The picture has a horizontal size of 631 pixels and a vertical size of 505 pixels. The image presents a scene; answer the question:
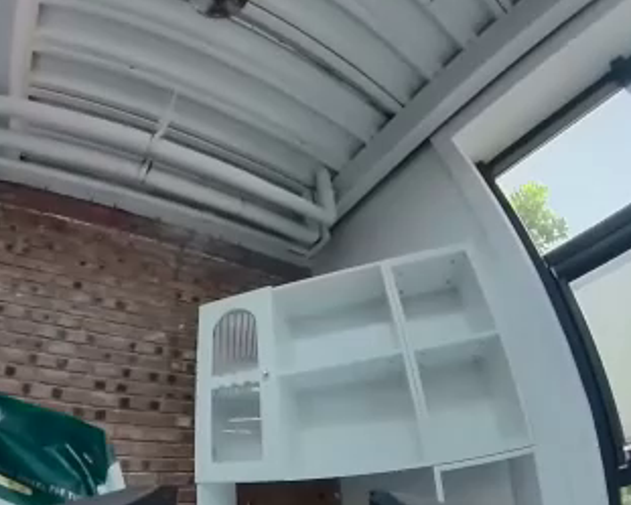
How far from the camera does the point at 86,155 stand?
1145 mm

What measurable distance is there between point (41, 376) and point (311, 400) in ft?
3.31

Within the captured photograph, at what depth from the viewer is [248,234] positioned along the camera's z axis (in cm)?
171.5

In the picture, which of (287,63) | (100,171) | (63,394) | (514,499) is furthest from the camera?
(287,63)

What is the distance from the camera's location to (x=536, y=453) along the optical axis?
0.58m

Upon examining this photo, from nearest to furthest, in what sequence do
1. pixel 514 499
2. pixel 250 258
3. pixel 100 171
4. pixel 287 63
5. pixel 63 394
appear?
1. pixel 514 499
2. pixel 63 394
3. pixel 100 171
4. pixel 287 63
5. pixel 250 258

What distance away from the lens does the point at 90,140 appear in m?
1.17

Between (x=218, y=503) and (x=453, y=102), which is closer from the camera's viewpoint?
(x=218, y=503)

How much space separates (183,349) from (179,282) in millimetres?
348

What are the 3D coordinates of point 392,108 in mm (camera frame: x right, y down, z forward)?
(413, -774, 1652)

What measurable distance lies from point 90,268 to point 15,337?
0.44m

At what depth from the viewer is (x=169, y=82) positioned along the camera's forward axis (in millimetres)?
1355

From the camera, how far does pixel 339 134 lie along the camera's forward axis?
1772mm

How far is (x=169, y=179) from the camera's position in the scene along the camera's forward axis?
133.5 cm

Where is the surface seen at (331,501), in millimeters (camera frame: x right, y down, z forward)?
(114, 1152, 1126)

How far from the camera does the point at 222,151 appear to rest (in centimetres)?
169.8

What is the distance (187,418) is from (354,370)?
69.9cm

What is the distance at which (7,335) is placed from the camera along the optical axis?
2.487ft

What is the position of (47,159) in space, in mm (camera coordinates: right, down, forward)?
(-1194, -516, 1137)

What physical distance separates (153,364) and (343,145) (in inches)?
60.46

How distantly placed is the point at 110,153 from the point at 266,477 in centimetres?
145.0

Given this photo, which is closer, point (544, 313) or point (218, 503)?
point (218, 503)

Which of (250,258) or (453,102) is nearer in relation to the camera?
(453,102)
